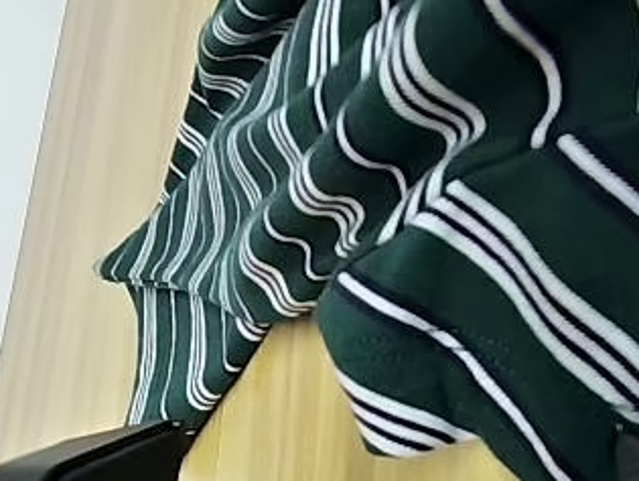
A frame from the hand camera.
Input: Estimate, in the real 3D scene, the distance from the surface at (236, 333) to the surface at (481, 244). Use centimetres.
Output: 10.9 cm
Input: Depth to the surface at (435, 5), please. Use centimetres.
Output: 12.0 cm
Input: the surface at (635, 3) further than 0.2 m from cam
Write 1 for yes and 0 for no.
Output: 0
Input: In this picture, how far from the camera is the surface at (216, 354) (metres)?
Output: 0.213 m
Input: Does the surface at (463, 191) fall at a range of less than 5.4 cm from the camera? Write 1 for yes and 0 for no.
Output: 0
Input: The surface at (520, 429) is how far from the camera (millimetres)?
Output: 103 mm
